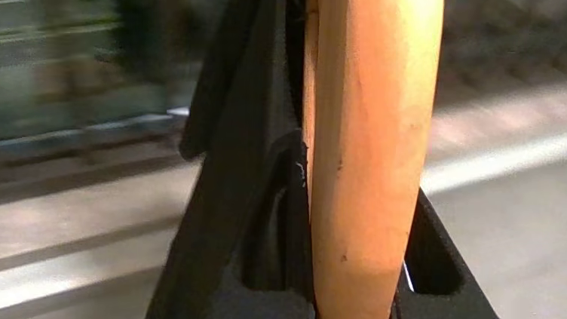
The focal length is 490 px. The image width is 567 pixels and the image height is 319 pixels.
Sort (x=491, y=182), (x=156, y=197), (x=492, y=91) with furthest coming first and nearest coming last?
(x=491, y=182) > (x=492, y=91) > (x=156, y=197)

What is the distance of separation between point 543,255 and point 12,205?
122.2 cm

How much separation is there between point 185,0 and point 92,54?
0.146m

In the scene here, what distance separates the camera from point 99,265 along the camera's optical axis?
88.0cm

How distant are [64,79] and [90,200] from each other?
0.234m

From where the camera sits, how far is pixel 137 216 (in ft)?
2.712

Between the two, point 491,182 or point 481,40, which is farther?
point 491,182

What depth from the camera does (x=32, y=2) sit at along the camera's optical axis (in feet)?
1.897

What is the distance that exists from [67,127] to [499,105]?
0.918m

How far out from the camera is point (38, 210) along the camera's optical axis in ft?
2.639

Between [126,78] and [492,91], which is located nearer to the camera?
[126,78]

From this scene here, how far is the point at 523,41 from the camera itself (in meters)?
1.018

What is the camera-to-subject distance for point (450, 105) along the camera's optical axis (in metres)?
1.078

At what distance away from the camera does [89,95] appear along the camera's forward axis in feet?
2.345

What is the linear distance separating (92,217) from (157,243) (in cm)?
11.2

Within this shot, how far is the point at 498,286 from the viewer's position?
1.190m

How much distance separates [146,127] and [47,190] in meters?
0.189

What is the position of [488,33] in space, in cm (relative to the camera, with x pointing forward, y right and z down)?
(95.1, 39.4, -24.4)

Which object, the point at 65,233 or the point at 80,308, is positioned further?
the point at 80,308

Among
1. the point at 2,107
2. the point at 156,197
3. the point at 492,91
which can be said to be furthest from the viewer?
the point at 492,91

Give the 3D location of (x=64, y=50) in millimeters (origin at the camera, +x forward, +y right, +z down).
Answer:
(642, -285, -142)

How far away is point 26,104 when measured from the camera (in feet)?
2.264

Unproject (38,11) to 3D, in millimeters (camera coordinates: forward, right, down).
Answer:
(589, -292, -176)
